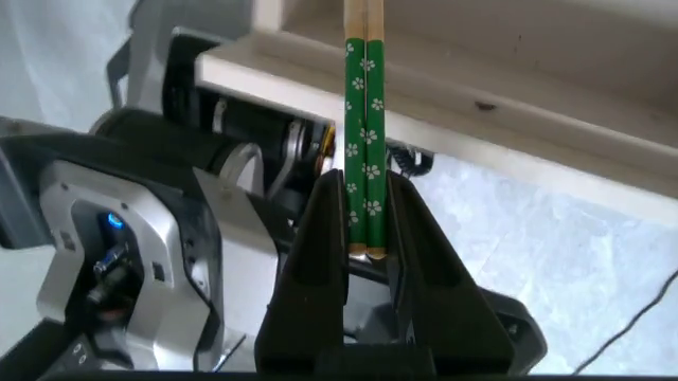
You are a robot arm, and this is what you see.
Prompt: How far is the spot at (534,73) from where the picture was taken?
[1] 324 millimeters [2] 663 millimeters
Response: 1

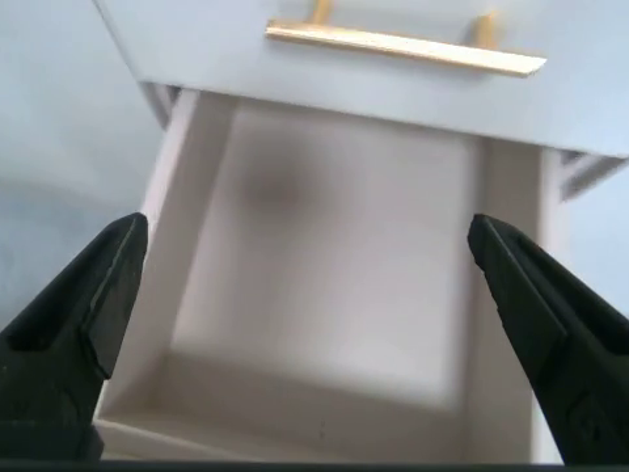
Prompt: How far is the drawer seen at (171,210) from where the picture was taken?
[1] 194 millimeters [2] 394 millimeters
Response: 2

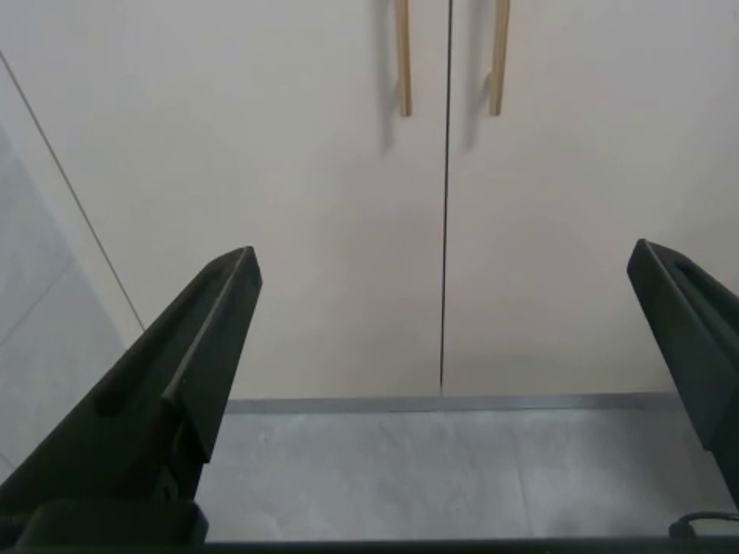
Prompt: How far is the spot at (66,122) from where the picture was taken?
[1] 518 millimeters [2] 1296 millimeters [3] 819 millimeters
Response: 1

